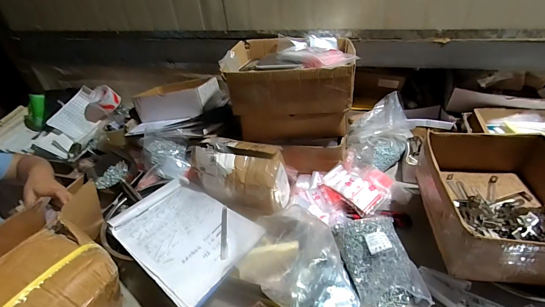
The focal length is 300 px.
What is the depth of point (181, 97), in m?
0.98
